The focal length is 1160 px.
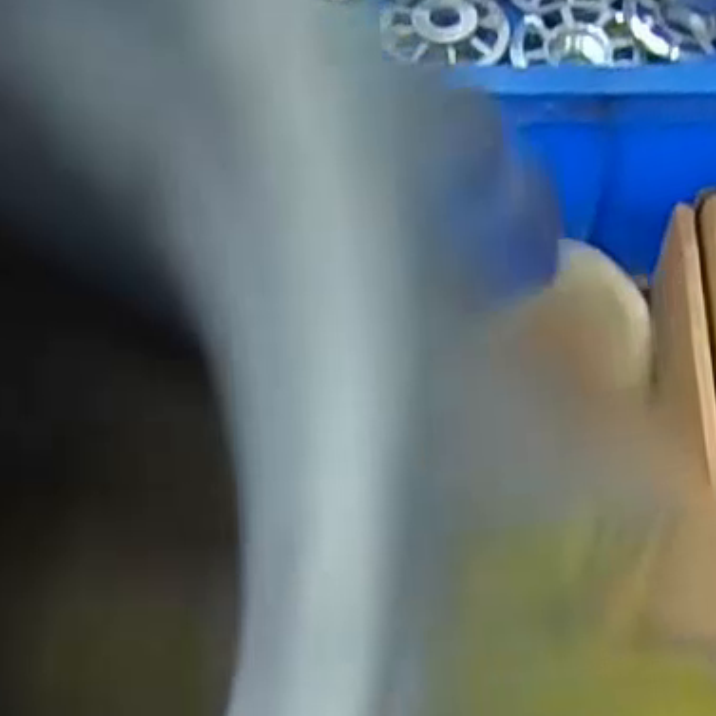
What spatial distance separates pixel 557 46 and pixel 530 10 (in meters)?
0.04

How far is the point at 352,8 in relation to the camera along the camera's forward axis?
681 millimetres

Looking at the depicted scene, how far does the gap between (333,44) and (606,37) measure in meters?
0.15

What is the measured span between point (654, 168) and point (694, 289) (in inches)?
2.36

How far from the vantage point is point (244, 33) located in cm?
68.4

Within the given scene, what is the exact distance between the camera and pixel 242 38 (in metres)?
0.68

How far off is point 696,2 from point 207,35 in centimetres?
27.8

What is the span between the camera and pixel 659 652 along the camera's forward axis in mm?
247

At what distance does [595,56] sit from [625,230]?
161mm

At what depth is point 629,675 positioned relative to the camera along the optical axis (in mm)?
247

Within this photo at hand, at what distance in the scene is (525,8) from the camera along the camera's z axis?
2.223 feet

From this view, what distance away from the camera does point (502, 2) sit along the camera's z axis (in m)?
0.68

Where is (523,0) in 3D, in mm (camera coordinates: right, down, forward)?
(95, -205, 679)

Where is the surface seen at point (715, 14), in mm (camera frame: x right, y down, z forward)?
(201, -193, 660)

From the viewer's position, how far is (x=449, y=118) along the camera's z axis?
518 millimetres

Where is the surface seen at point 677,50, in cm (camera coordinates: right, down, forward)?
(17.5, -16.8, 64.2)

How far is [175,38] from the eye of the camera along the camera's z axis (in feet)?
2.24
